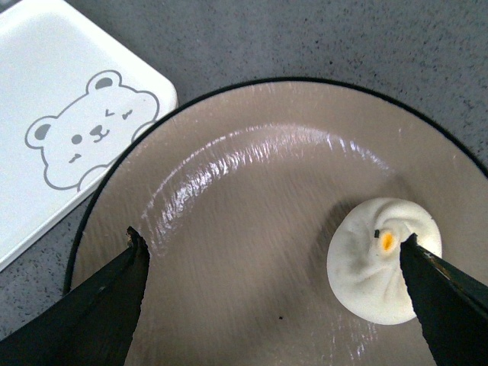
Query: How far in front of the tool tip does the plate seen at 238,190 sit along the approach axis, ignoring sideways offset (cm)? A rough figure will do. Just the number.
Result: 9
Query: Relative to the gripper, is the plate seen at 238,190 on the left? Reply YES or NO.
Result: YES
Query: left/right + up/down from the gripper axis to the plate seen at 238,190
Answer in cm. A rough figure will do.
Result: left 1, down 3
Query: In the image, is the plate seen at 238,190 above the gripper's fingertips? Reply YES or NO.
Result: YES
